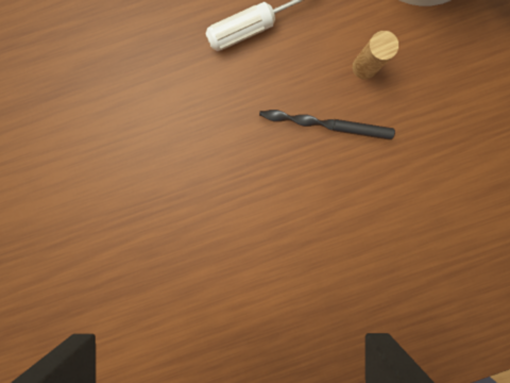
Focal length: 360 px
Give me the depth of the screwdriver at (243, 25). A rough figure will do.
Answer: Approximately 10 inches.
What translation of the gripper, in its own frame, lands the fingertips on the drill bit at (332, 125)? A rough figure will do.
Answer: Move 3 inches to the right, 4 inches up and 5 inches forward.
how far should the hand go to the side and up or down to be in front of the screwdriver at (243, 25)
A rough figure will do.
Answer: Just 0 inches to the right and 7 inches up.
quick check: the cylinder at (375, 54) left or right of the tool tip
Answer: I'd say right.
